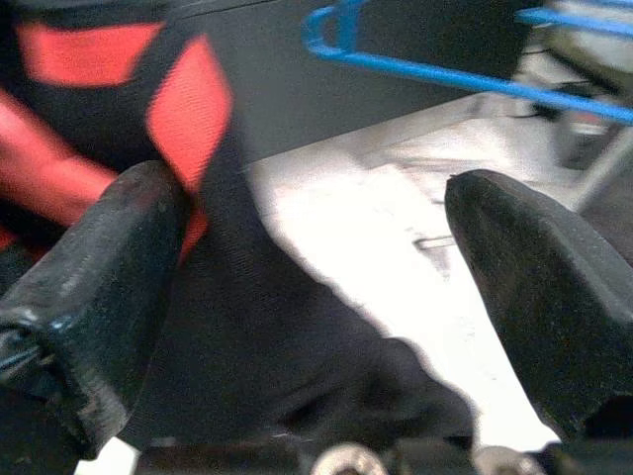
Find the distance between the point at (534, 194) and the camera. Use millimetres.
roughly 77 millimetres
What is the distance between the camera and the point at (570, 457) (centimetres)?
roughly 5 centimetres
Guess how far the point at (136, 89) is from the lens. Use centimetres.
roughly 8 centimetres
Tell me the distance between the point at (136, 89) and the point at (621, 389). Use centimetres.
roughly 10 centimetres
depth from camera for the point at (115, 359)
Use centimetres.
roughly 6 centimetres
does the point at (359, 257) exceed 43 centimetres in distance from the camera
yep
